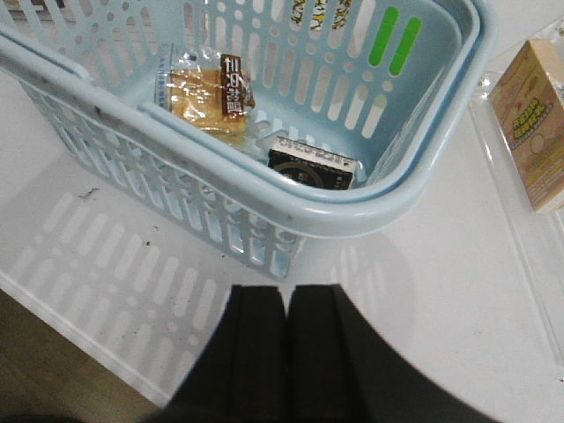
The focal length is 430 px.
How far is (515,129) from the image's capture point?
45.2 centimetres

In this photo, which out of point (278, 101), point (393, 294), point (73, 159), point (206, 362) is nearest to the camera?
point (206, 362)

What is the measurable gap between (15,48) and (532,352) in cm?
42.5

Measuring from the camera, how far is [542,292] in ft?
1.280

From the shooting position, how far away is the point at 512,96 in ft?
1.501

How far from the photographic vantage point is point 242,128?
1.291 feet

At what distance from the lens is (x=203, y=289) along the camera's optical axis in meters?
0.361

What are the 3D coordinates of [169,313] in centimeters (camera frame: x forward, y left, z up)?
(34.9, 8.8, -9.0)

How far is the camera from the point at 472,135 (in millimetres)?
480

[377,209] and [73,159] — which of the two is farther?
[73,159]

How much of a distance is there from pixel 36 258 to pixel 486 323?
0.380 m

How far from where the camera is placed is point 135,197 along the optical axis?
39.0cm

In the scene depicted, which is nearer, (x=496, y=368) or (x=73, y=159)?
(x=496, y=368)

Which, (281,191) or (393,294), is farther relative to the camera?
(393,294)

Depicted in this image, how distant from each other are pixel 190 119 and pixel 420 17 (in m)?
0.204

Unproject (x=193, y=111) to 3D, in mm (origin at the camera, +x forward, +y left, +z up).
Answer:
(392, 77, 81)

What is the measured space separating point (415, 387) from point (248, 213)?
203 millimetres

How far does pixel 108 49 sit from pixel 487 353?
1.384ft

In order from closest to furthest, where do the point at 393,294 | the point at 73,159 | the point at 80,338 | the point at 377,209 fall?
the point at 377,209, the point at 80,338, the point at 393,294, the point at 73,159

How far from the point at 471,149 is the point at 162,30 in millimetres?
346

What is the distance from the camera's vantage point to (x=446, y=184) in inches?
17.40

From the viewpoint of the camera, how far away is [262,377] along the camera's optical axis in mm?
76

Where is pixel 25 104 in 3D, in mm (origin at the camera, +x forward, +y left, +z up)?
(440, 255, 97)
